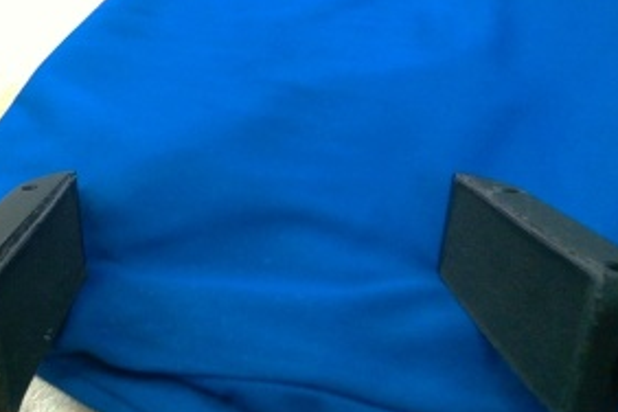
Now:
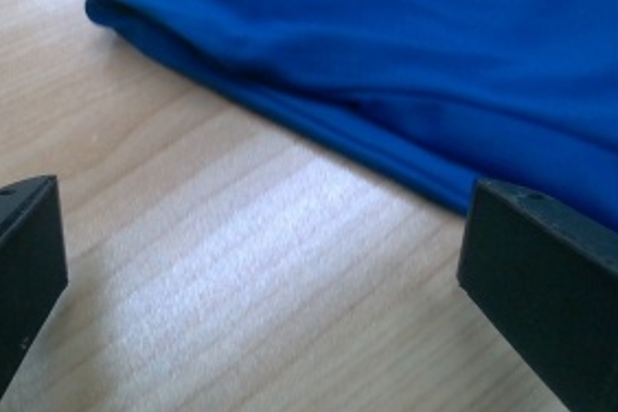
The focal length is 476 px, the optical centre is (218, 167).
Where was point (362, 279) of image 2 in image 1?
out of view
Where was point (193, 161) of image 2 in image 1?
out of view
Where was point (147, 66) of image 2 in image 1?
out of view
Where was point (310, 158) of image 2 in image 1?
out of view
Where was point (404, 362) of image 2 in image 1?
out of view
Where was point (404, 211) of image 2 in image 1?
out of view
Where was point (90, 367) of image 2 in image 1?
out of view
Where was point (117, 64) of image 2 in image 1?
out of view
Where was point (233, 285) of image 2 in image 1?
out of view
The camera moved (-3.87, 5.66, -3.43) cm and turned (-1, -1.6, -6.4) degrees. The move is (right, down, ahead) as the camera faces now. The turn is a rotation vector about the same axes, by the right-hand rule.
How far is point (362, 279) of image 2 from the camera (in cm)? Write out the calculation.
Same point in image 1: out of view, so can't triangulate
Depth ~ 10.7 cm
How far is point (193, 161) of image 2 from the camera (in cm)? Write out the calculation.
Same point in image 1: out of view, so can't triangulate
Depth ~ 12.3 cm
